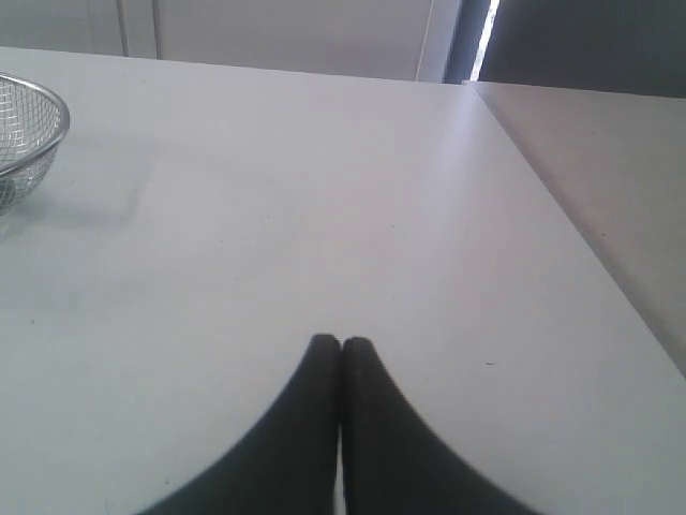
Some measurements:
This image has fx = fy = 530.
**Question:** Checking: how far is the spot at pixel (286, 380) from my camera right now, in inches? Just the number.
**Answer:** 12.0

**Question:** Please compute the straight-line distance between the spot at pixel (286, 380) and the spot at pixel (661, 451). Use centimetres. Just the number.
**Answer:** 20.8

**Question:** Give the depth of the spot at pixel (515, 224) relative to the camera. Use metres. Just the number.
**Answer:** 0.453

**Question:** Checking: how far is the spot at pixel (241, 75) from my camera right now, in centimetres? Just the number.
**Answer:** 68.7

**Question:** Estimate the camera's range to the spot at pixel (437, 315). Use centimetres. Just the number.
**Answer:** 35.7

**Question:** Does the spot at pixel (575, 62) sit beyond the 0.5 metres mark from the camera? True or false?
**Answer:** true

